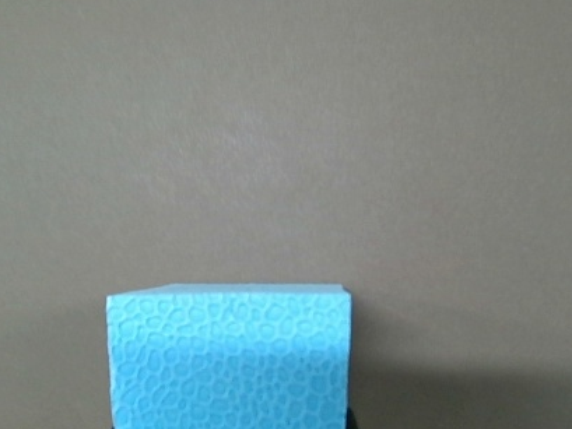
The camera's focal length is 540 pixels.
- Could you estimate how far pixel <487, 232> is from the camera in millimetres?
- 189 millimetres
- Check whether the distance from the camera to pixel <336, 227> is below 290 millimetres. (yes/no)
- Yes
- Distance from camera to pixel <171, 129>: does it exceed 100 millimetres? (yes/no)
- Yes
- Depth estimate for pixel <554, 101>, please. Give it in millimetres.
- 192 millimetres
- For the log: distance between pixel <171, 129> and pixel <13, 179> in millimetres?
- 66 millimetres
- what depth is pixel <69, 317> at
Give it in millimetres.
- 202 millimetres
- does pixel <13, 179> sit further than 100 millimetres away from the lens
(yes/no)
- Yes
